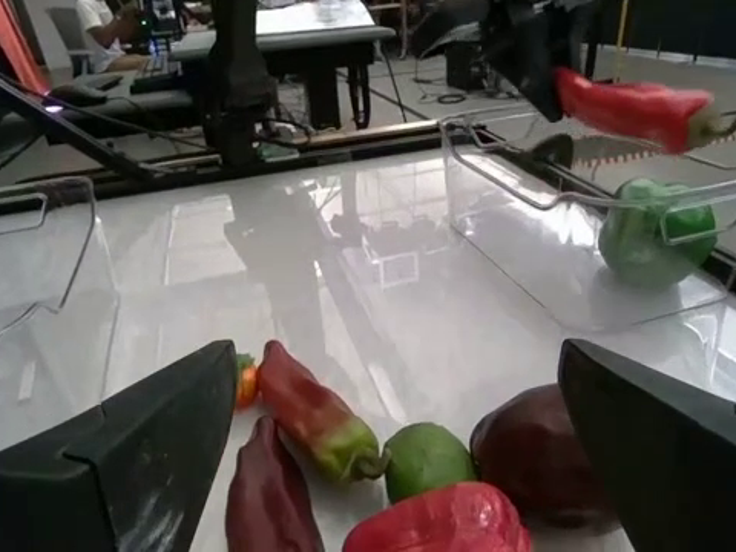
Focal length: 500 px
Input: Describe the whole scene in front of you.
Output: I'm looking across a shiny white surface with several red, dark and green vegetable-like items near my jaws and clear bins on the left and right. Another dark gripper at the upper right holds a red pepper over the right bin, which has a green item in it. Behind the work surface is a room with desks, cables and a person seated on the left.
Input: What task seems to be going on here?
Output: Toy-like vegetables seem to be being picked up and sorted into clear bins.
Input: Tool tip moves 30cm along its heading. Still short of the spot at column 650, row 230 afterwards? (yes/no)
Output: no
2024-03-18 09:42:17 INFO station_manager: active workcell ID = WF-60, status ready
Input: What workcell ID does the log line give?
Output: The log line gives the workcell ID as WF-60.
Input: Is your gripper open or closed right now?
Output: My gripper is open, with its two dark jaws spread apart.
Input: In this wrist-cam shot, is the spot at column 650, row 230 on the left or the right side of the fingers? Reply in plain English.
Output: Right, I think.
